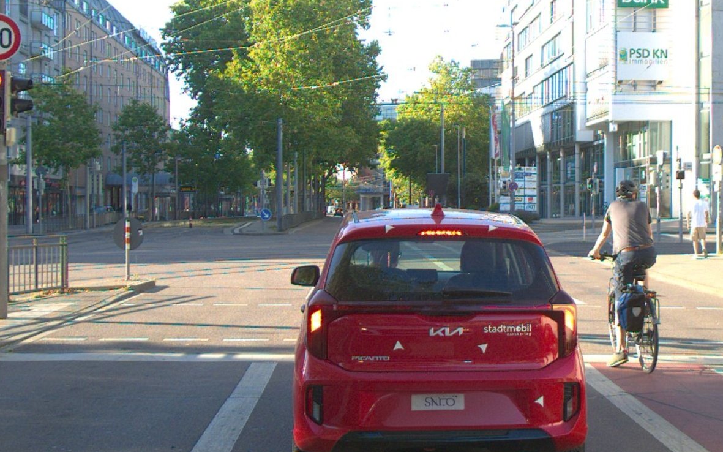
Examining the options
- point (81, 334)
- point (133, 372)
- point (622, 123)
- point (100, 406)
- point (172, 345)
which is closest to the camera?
point (100, 406)

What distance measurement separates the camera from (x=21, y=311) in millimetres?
14877

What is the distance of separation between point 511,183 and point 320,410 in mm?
55530

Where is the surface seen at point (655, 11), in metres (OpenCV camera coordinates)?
(19.82, -13.81, 65.11)

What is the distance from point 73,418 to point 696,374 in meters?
5.47

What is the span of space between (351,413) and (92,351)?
20.1ft

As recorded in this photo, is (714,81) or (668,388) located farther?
(714,81)

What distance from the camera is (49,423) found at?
286 inches

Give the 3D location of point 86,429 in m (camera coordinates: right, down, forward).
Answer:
(-1.88, 1.33, 7.04)

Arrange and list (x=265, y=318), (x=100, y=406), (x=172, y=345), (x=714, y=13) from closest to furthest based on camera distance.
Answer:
(x=100, y=406) → (x=172, y=345) → (x=265, y=318) → (x=714, y=13)

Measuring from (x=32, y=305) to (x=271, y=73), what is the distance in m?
49.2

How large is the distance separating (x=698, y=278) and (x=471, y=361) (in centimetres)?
1635

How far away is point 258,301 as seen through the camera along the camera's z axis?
1601cm

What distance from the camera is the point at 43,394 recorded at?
27.2 feet

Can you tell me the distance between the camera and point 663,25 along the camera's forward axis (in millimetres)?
65335

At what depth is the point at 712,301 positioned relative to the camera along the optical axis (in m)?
16.3

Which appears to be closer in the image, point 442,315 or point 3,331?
point 442,315

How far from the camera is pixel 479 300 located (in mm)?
5096

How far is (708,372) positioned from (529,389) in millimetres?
4848

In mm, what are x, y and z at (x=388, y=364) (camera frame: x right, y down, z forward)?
(139, 676, 5092)

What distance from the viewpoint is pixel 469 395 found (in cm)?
516

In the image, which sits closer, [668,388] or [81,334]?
[668,388]

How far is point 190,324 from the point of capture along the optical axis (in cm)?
1293
